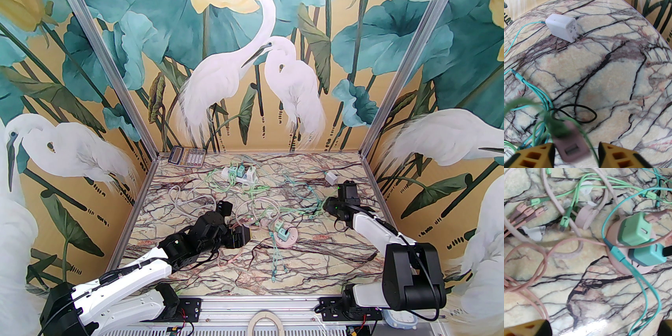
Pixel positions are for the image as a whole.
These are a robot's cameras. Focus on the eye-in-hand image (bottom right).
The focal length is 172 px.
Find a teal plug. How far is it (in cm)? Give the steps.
Pixel: (647, 256)
Opposite edges: (631, 259), (662, 253)
Size in the image = sqrt((662 - 631)^2 + (259 - 253)^2) = 32 px
Actual size: about 4.7 cm
Depth = focal length * actual size / size in the image = 172 * 4.7 / 32 = 25.3 cm
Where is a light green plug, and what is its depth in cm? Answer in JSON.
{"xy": [635, 231], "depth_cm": 22.4}
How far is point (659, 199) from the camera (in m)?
0.392
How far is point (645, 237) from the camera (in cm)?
22.7
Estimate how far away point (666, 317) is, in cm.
33.6
